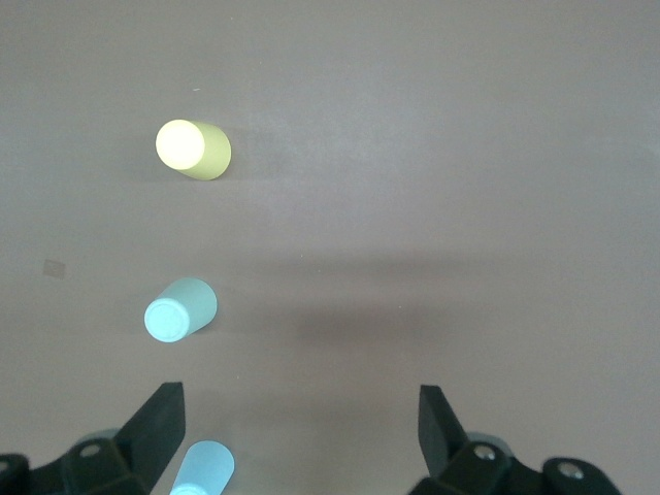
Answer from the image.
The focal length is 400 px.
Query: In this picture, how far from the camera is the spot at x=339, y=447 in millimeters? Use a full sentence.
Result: The spot at x=339, y=447 has a depth from the camera of 591 millimetres.
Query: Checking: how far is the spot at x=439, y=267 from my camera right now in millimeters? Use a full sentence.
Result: The depth of the spot at x=439, y=267 is 552 millimetres.
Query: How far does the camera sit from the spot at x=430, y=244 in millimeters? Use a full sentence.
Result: The distance between the lens and the spot at x=430, y=244 is 548 millimetres.
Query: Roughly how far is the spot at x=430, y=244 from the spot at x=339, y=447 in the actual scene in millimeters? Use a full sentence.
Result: The direct distance between the spot at x=430, y=244 and the spot at x=339, y=447 works out to 328 millimetres.
